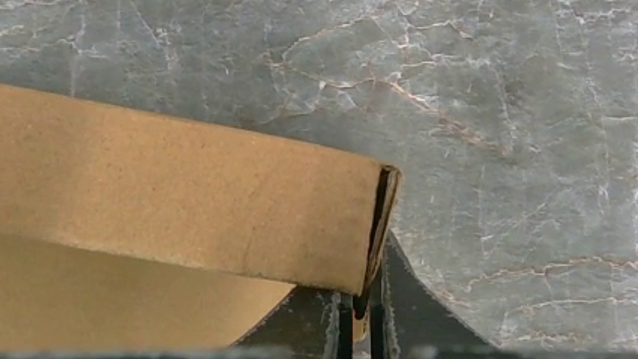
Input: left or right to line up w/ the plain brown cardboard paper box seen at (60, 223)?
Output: Left.
